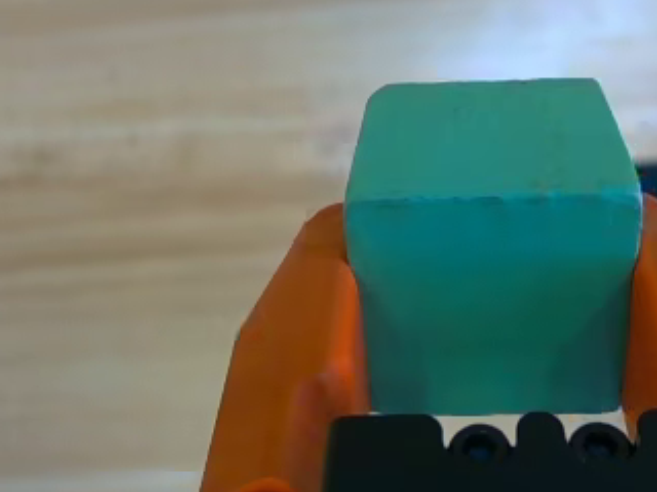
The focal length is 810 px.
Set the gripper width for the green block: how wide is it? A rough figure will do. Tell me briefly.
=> Around 4 cm, I'd say.
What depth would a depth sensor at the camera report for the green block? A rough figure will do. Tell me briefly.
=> The depth is 11 cm.
